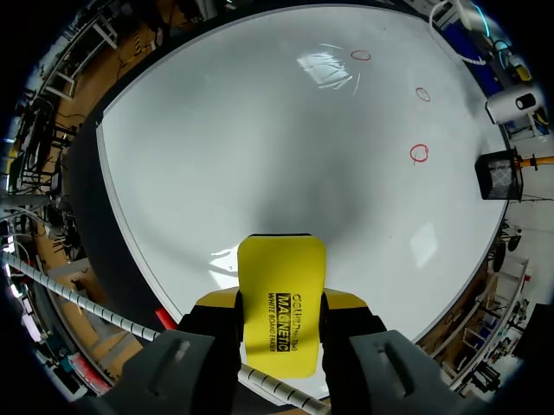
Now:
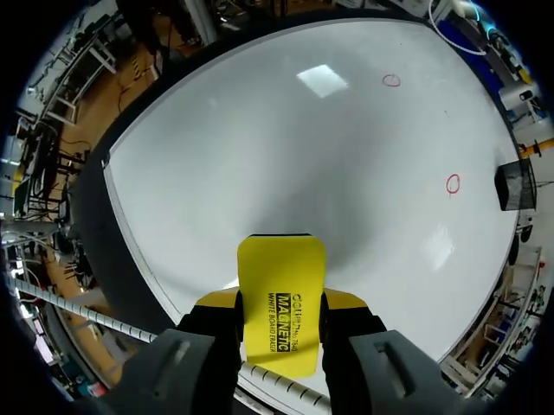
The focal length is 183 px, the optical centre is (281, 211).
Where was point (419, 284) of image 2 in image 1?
[373, 247]
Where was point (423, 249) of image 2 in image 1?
[378, 208]
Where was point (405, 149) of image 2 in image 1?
[362, 111]
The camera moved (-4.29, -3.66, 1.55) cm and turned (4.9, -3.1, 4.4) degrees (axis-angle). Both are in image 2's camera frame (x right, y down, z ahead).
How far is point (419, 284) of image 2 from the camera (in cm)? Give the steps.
In image 1: (373, 247)
Lens distortion: too large to triangulate
Depth ≈ 14.5 cm
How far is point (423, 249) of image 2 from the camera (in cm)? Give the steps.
In image 1: (378, 208)
Lens distortion: too large to triangulate
Depth ≈ 14.7 cm
